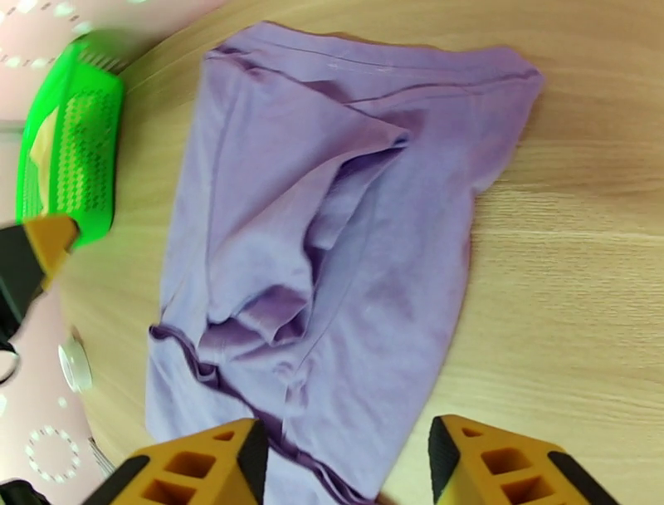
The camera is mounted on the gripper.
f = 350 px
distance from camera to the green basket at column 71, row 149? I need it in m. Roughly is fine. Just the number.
0.26
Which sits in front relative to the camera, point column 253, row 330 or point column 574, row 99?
point column 574, row 99
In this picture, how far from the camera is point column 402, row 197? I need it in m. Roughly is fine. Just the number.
0.17
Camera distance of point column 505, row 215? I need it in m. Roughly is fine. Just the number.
0.16
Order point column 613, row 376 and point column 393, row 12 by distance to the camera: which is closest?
point column 613, row 376
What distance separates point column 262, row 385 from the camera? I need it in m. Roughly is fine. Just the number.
0.24
